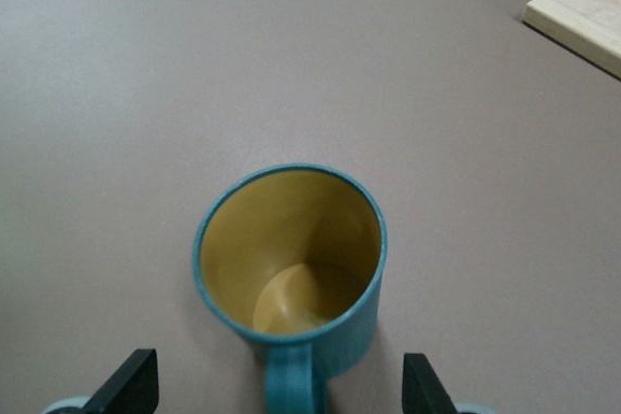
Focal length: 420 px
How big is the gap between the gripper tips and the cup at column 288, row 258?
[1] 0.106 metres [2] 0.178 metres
1
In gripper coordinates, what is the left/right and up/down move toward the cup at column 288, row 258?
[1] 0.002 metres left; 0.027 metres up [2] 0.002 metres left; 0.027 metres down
1
